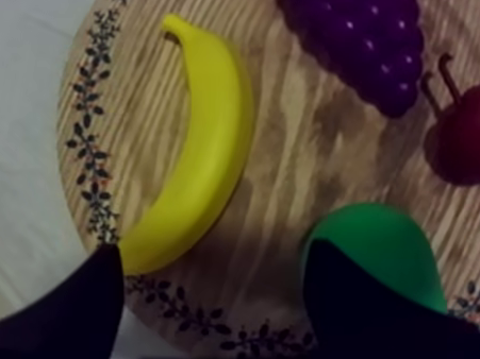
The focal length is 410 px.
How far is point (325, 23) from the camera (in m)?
0.21
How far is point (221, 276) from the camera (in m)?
0.24
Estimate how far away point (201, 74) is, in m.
0.22
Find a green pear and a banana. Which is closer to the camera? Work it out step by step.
Green pear: pixel (382, 248), depth ≈ 16.7 cm
Banana: pixel (197, 157), depth ≈ 21.4 cm
Comparison: 16.7 < 21.4
Answer: green pear
